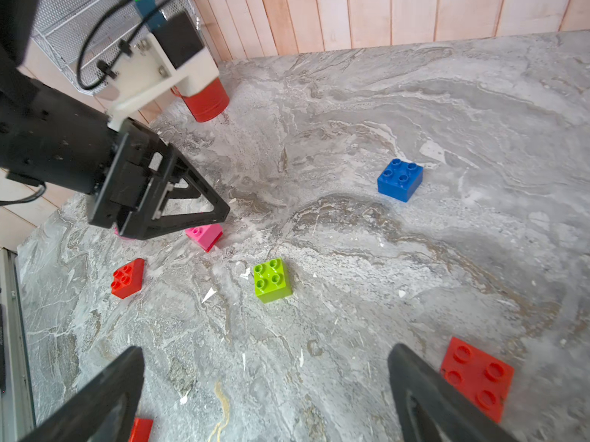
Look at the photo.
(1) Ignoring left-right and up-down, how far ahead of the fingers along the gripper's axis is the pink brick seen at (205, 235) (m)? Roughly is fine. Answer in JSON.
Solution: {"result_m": 0.22}
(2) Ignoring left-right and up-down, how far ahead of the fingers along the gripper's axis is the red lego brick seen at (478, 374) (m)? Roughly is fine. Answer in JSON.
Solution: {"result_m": 0.04}
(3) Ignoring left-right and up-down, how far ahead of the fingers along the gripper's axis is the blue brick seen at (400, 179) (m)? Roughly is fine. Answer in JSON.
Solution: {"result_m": 0.18}
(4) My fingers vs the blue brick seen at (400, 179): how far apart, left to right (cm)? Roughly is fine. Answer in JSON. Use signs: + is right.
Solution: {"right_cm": 13}
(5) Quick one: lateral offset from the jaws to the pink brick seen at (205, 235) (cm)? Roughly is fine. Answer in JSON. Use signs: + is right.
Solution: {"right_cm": -8}
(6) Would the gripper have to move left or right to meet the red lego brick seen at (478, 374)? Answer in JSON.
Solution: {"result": "right"}
